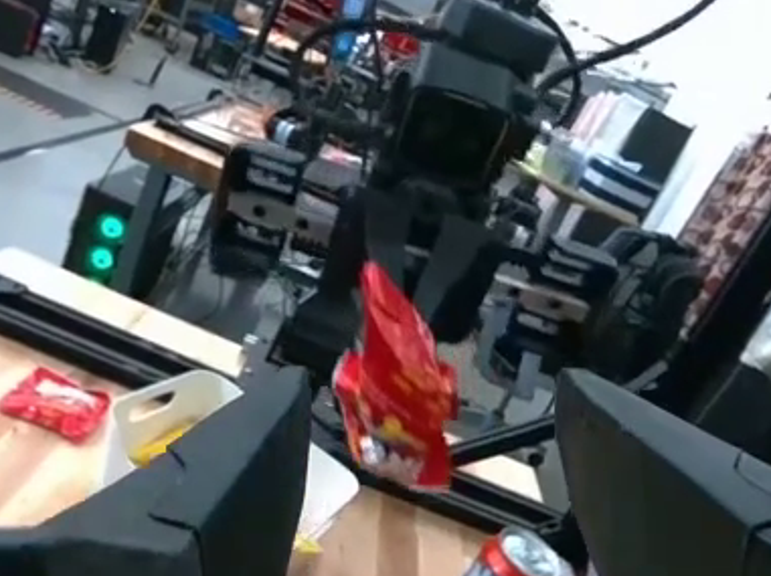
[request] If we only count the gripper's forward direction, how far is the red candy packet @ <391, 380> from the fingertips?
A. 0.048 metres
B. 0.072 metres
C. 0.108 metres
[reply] B. 0.072 metres
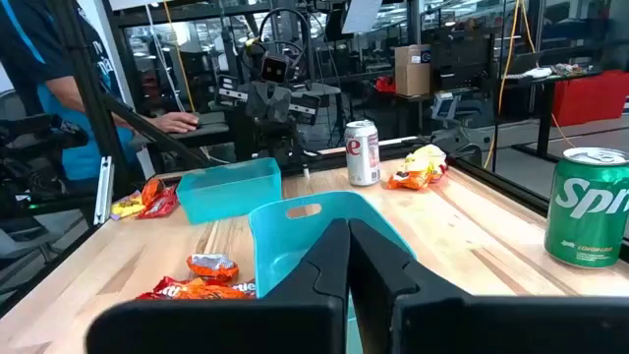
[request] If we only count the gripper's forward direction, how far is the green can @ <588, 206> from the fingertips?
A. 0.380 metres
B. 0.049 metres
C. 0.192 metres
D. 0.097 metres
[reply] C. 0.192 metres
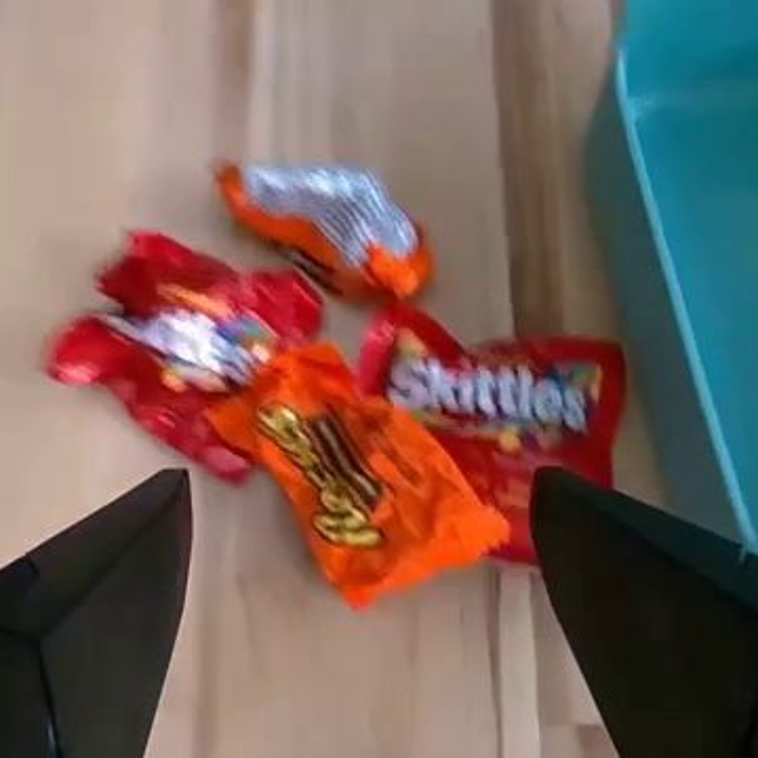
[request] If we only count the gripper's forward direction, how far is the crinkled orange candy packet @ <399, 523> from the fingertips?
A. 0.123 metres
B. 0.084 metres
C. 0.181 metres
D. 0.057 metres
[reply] D. 0.057 metres
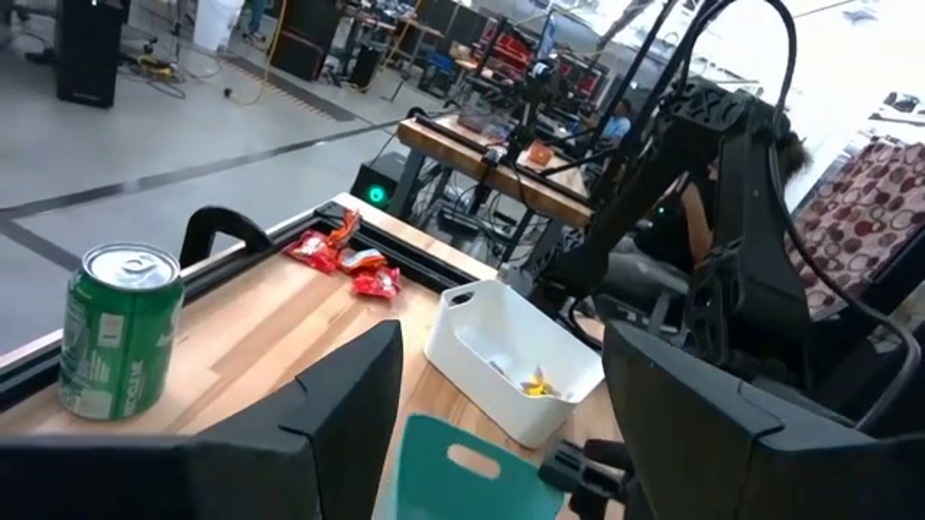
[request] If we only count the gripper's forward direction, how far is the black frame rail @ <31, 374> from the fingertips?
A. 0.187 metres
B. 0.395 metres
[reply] A. 0.187 metres
